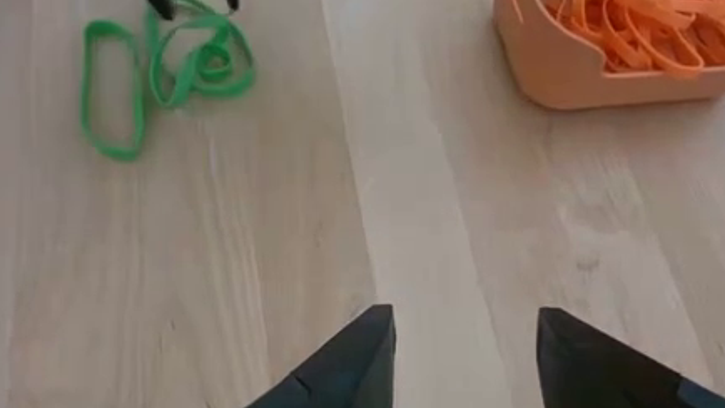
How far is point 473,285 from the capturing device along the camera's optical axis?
234 millimetres

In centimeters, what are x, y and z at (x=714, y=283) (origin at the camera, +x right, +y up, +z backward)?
(16.8, -3.8, -24.0)

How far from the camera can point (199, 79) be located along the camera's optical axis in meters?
0.272

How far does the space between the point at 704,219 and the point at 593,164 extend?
0.062 meters

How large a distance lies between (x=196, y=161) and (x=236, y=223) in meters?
0.036

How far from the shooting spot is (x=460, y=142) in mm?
267

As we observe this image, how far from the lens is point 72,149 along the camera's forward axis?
253 mm

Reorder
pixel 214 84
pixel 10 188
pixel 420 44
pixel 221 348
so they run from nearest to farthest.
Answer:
pixel 221 348, pixel 10 188, pixel 214 84, pixel 420 44

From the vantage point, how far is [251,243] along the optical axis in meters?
0.238

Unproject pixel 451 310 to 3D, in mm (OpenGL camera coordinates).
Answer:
(39, -46, -229)

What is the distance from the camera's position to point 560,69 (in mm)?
243

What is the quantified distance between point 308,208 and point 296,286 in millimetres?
37

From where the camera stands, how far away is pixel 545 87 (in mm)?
259

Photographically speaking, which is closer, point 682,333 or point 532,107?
point 682,333

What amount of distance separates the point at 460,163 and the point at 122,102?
16.0 cm

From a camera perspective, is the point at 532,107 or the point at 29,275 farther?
the point at 532,107

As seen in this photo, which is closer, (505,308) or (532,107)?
(505,308)

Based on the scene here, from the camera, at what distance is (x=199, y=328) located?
0.725ft

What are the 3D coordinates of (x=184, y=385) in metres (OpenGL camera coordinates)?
(-0.067, -0.069, -0.211)

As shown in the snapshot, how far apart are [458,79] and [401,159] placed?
0.059m

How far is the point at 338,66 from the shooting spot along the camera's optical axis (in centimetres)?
28.3

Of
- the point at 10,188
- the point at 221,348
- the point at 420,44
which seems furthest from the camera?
the point at 420,44

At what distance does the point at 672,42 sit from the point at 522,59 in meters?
0.077
